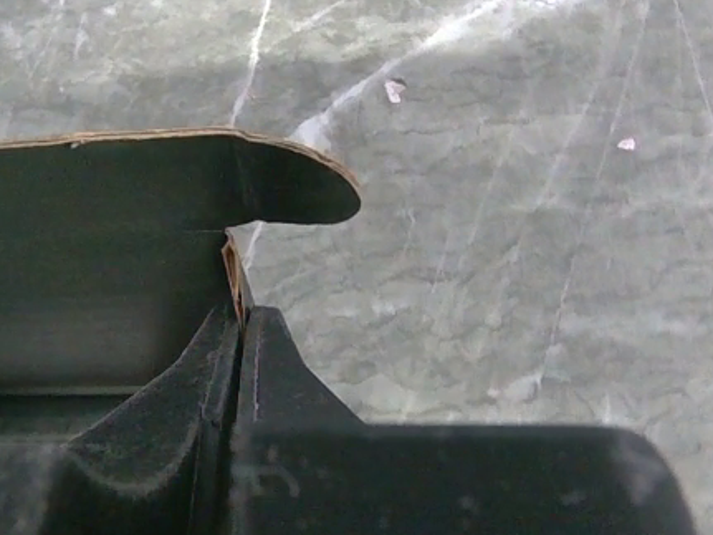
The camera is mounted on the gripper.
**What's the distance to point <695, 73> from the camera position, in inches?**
9.6 in

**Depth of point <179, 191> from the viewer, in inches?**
4.9 in

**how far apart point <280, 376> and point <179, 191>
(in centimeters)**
4.2 cm

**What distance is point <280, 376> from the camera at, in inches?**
4.0 in

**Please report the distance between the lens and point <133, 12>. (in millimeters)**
245 mm

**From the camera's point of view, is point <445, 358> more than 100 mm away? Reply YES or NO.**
YES

